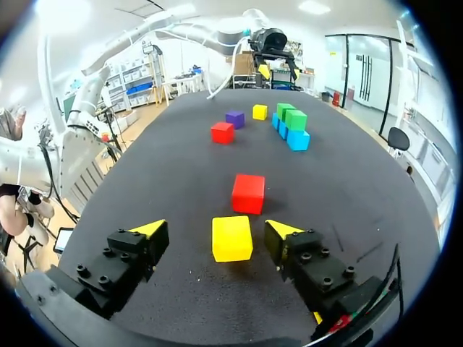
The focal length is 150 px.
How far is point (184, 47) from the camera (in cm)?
314.0
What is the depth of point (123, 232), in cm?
6.7
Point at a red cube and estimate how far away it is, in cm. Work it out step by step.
Pixel: (247, 193)
Endpoints: (232, 192), (264, 196)
Apparent size = √((264 - 232)² + (196 - 192)²) = 32 px
True size ≈ 3.0 cm
Distance = focal length · true size / apparent size = 150 · 3.0 / 32 = 14.1 cm
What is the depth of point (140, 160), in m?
0.25
